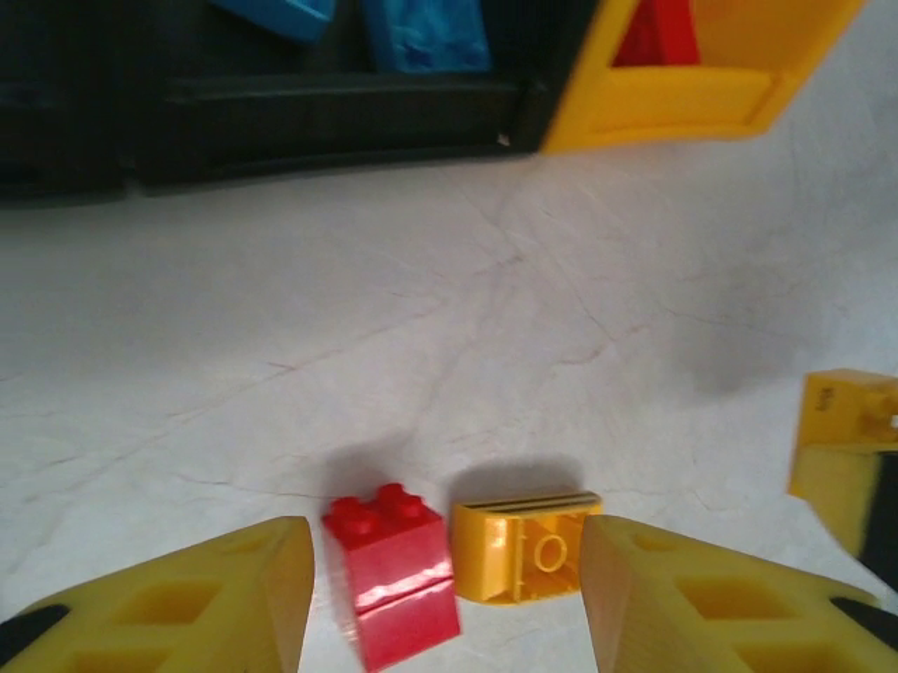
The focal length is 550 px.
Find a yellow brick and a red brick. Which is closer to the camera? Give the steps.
Yellow brick: pixel (526, 548), depth ≈ 19.4 cm
Red brick: pixel (389, 582), depth ≈ 15.9 cm
Depths: 15.9 < 19.4
Closer to the camera: red brick
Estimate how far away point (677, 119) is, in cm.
20.4
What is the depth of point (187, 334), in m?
0.16
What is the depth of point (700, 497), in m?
0.26
